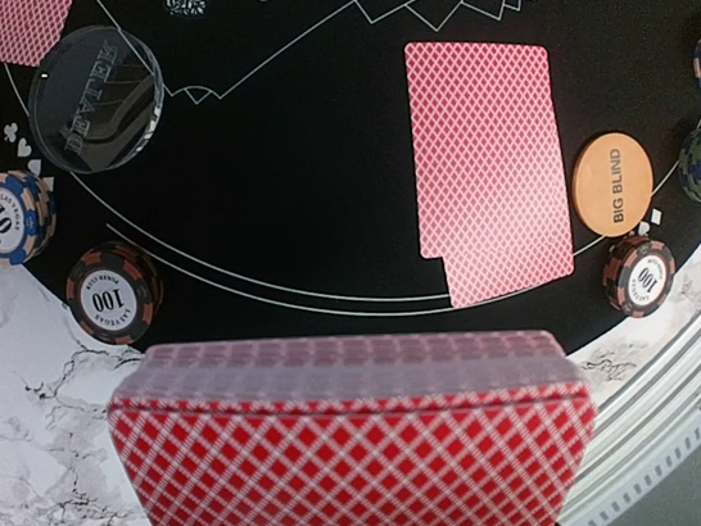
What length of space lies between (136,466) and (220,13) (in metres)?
0.158

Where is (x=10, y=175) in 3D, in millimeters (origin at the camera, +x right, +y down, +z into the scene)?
(-138, -37, 137)

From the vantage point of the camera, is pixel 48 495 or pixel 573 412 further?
pixel 48 495

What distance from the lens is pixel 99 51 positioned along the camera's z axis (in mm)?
137

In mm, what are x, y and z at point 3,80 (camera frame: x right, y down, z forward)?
(-155, -84, 139)

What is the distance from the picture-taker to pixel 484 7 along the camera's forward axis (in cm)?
15.2

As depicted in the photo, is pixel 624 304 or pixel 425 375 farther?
pixel 624 304

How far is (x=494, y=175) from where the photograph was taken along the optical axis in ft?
0.561

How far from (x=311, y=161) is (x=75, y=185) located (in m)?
0.102

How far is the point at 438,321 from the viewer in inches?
7.38

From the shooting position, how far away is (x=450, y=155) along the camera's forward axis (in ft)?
0.550

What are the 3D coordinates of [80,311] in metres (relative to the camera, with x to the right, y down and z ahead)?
(-0.111, 0.019, 0.154)

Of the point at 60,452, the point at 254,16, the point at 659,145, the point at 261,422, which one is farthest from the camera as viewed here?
the point at 60,452

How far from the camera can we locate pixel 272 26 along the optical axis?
0.149 m

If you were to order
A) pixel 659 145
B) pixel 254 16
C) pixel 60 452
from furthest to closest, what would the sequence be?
pixel 60 452 → pixel 659 145 → pixel 254 16

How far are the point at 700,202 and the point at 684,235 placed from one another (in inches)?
0.84

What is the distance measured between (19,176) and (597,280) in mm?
265

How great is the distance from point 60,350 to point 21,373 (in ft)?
0.118

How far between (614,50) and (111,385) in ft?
0.948

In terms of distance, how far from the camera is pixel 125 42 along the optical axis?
13.8 cm

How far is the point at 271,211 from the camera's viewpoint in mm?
168

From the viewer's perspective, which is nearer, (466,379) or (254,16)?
(466,379)

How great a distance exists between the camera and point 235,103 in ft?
0.511
